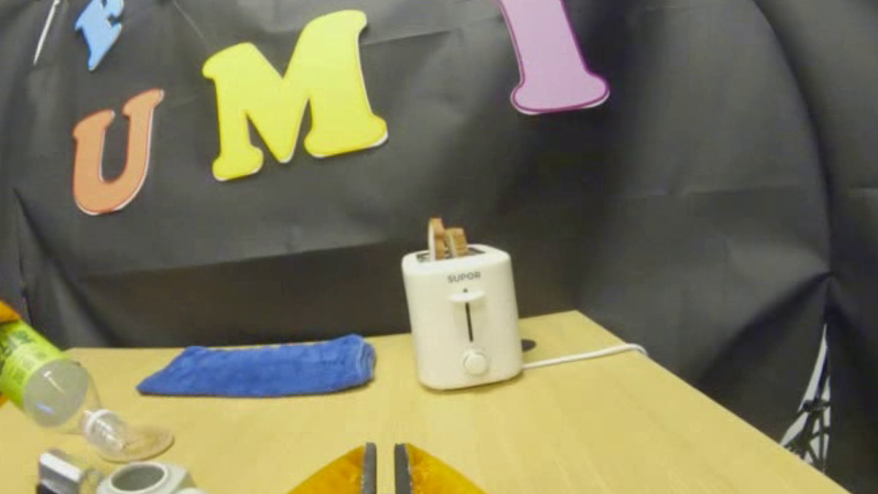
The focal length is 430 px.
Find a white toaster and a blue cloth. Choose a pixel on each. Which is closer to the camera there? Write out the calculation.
White toaster: pixel (463, 311), depth ≈ 45.2 cm
Blue cloth: pixel (296, 368), depth ≈ 57.4 cm
Depths: 45.2 < 57.4
Closer: white toaster
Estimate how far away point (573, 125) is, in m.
0.586
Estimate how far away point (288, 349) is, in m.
0.654
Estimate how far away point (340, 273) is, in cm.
72.1
